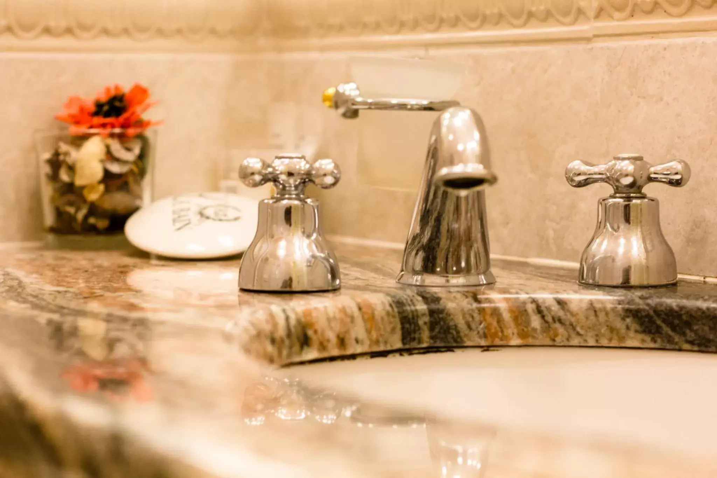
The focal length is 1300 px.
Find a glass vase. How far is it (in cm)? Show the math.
Position in the image: (94, 180)
Edges: (42, 198), (153, 157)
Size in pixels = √((153 − 42)² + (198 − 157)²) = 118 px
Physical size ≈ 9.0 cm
Distance = focal length × physical size ÷ size in pixels = 1300 × 9.0 ÷ 118 = 99.2 cm
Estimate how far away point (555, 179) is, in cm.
91.0
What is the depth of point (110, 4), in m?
1.052
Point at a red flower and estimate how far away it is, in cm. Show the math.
Position in the image: (110, 112)
Edges: (56, 117), (155, 103)
Size in pixels = √((155 − 56)² + (117 − 103)²) = 100 px
Physical size ≈ 7.7 cm
Distance = focal length × physical size ÷ size in pixels = 1300 × 7.7 ÷ 100 = 100.1 cm
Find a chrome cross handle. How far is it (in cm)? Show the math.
Position in the image: (289, 228)
Edges: (289, 154), (289, 291)
Size in pixels = 291 − 154 = 137 px
Physical size ≈ 8.4 cm
Distance = focal length × physical size ÷ size in pixels = 1300 × 8.4 ÷ 137 = 79.7 cm
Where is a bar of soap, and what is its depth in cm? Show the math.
Position in the image: (195, 226)
Edges: (125, 231), (257, 220)
Size in pixels = √((257 − 125)² + (231 − 220)²) = 132 px
Physical size ≈ 9.6 cm
Distance = focal length × physical size ÷ size in pixels = 1300 × 9.6 ÷ 132 = 94.5 cm
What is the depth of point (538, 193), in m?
0.921
